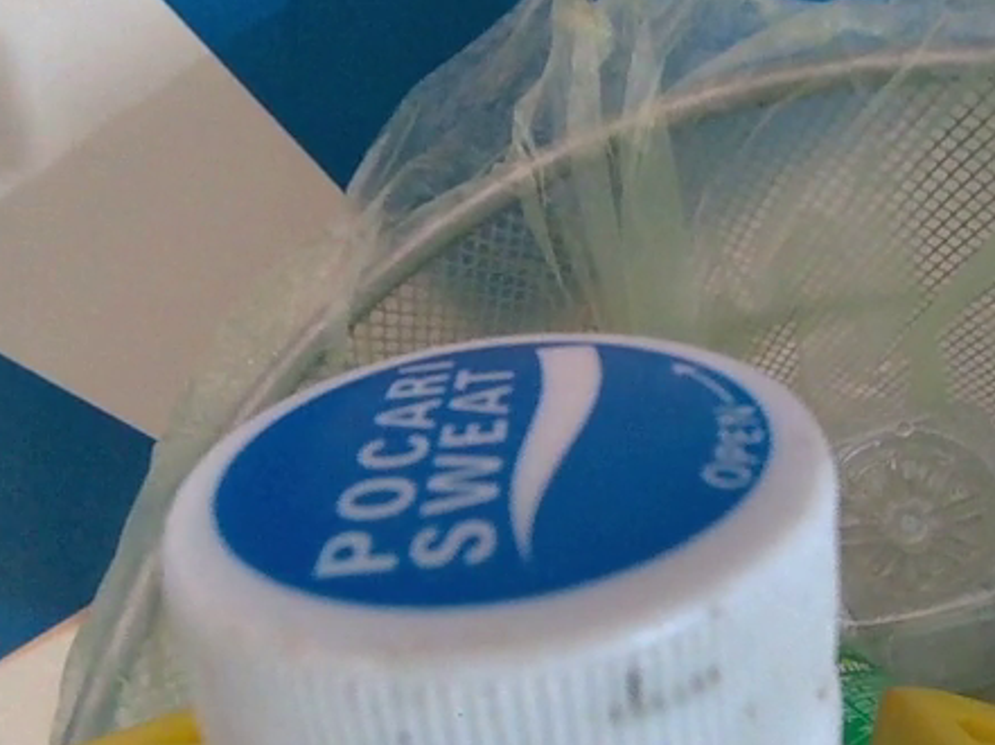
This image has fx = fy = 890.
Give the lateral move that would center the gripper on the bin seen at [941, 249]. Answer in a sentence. The sideways correction needed to align the end effector with the bin seen at [941, 249] is 7.3 cm to the right.
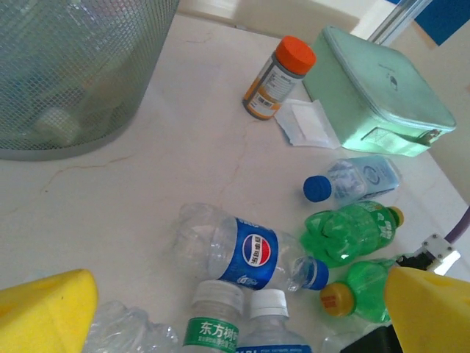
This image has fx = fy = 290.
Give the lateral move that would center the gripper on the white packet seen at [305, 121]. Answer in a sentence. The sideways correction needed to align the end effector with the white packet seen at [305, 121] is 10.9 cm to the right.
